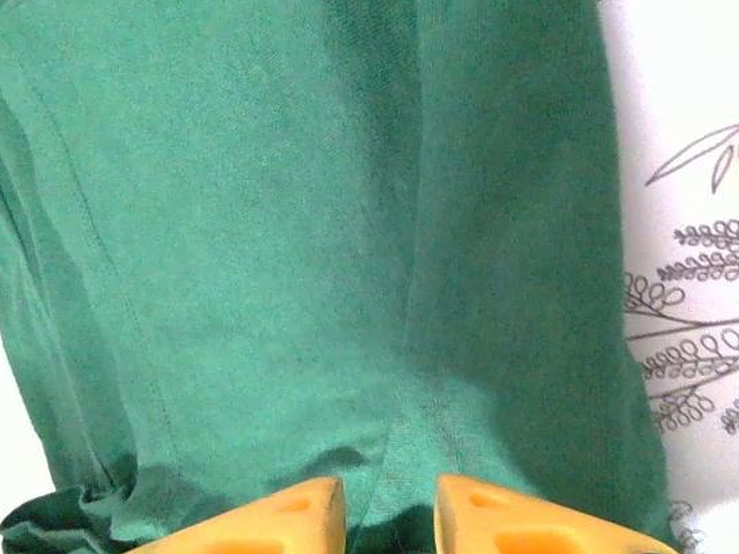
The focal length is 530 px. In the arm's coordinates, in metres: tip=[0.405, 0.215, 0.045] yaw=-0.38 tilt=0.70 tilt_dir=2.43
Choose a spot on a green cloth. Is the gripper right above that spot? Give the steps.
Green cloth: at (285, 245)
Spot straight below the gripper: (451, 452)
Error right in the picture ≈ -0.047 m
Error up in the picture ≈ 0.039 m
Picture right, in the arm's axes = (cos(yaw), sin(yaw)) = (cos(-0.38), sin(-0.38)) = (0.929, -0.371)
Picture up, in the arm's axes = (-sin(yaw), cos(yaw)) = (0.371, 0.929)
Move = error right * picture right + error up * picture up = -0.047 * (0.929, -0.371) + 0.039 * (0.371, 0.929) = (-0.029, 0.054) m
Goal = tip + move = (0.405, 0.215) + (-0.029, 0.054) = (0.376, 0.269) m
Length of the move = sqrt((-0.029)^2 + 0.054^2) = 0.061 m
Lined up (within 0.02 m)? 0.061 >= 0.02, so no
